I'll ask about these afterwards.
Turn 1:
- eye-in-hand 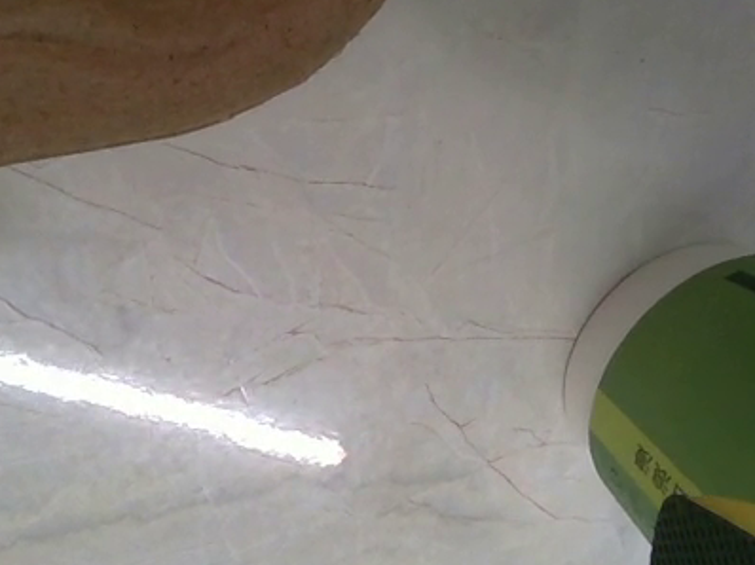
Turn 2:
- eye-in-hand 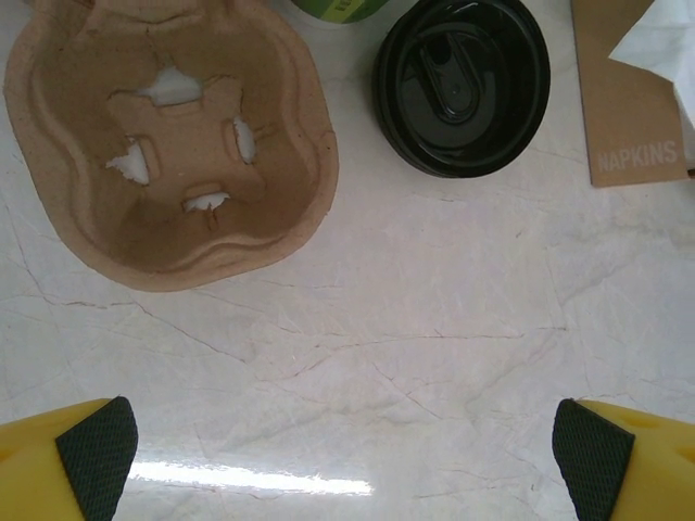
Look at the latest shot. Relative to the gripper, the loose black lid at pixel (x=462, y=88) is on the right.
